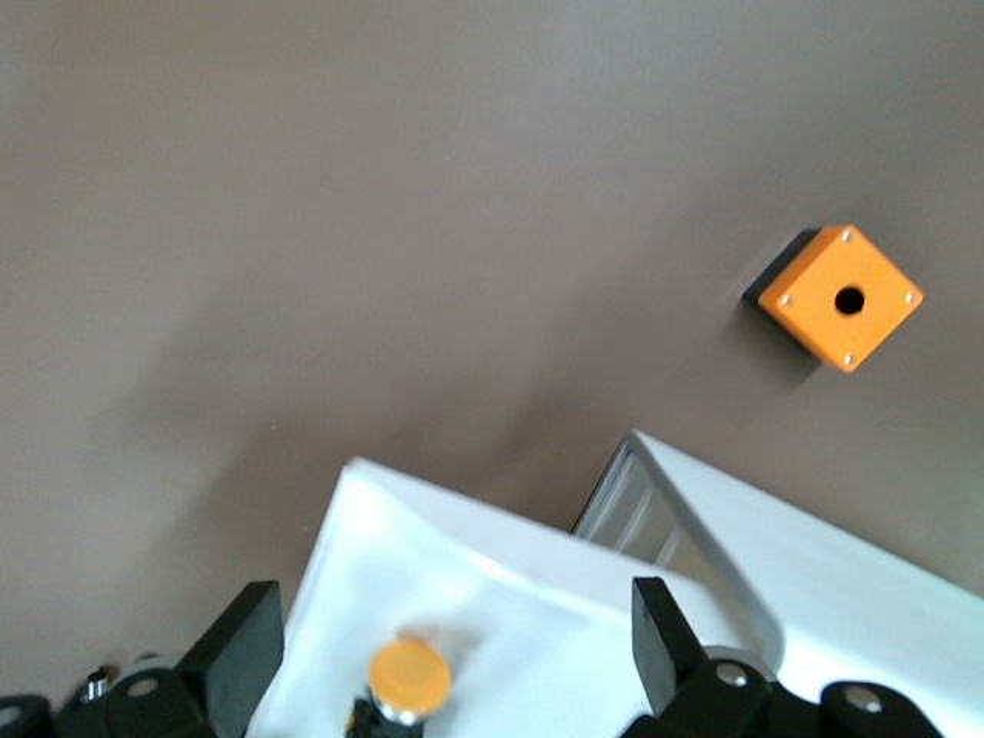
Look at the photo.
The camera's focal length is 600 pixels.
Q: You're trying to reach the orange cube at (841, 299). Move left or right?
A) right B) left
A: A
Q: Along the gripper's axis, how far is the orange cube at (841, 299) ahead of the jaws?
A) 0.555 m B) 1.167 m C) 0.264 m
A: C
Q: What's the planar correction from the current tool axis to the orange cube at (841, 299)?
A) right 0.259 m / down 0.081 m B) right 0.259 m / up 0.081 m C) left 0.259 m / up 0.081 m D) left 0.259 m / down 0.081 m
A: B
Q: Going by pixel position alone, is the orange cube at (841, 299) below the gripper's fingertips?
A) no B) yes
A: A
